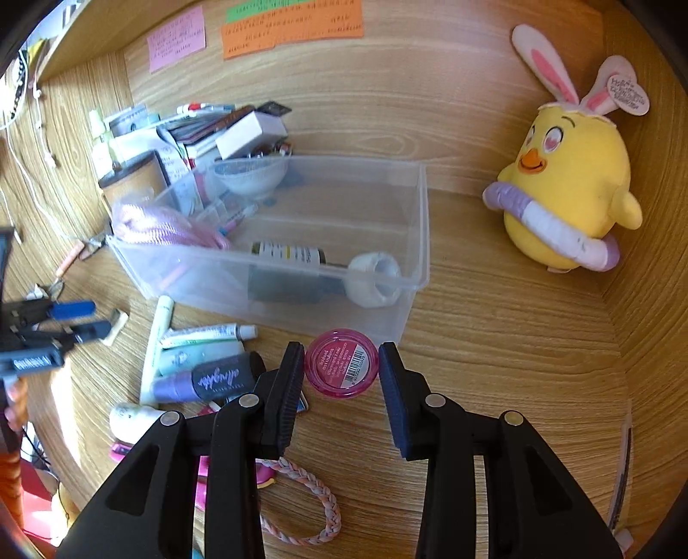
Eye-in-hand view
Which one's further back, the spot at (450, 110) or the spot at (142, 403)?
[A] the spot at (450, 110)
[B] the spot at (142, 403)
[A]
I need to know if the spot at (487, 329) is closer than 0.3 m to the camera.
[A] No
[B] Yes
[B]
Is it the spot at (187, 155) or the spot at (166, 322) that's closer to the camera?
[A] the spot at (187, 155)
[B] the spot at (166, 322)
[B]
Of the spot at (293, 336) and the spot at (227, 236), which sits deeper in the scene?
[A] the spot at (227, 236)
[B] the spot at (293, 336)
[A]
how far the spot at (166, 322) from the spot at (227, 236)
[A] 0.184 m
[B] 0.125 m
[B]
